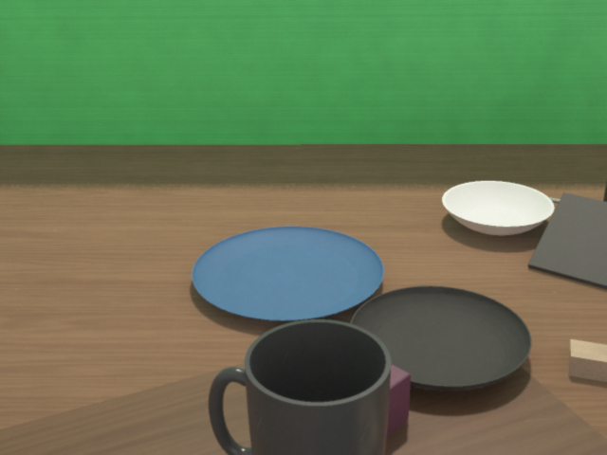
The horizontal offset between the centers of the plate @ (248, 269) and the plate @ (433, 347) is 183 mm.
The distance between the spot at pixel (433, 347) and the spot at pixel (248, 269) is 222 mm.
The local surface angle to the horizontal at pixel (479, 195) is 43°.
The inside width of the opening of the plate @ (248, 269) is 189 mm.
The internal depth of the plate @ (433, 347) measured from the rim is 17 mm.
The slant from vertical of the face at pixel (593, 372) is 0°.
